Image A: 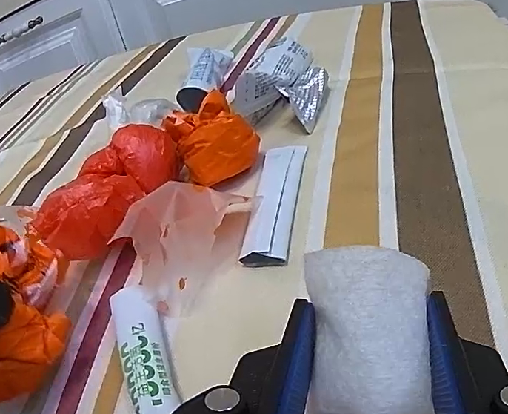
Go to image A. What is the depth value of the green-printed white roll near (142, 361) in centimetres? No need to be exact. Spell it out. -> fifteen centimetres
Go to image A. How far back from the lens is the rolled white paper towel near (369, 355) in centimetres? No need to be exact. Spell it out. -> nine centimetres
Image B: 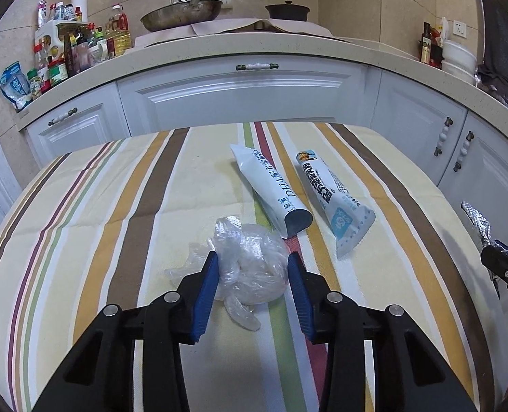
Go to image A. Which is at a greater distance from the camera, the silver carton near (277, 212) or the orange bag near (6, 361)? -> the silver carton
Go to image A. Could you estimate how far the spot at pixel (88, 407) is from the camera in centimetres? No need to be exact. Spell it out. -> sixteen centimetres
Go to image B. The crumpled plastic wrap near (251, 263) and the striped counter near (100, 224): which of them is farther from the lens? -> the striped counter
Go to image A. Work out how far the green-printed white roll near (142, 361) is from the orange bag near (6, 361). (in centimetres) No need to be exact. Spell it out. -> six centimetres
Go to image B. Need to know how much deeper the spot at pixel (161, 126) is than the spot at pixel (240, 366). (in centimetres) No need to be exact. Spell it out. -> forty-four centimetres
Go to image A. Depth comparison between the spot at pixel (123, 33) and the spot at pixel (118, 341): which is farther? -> the spot at pixel (123, 33)
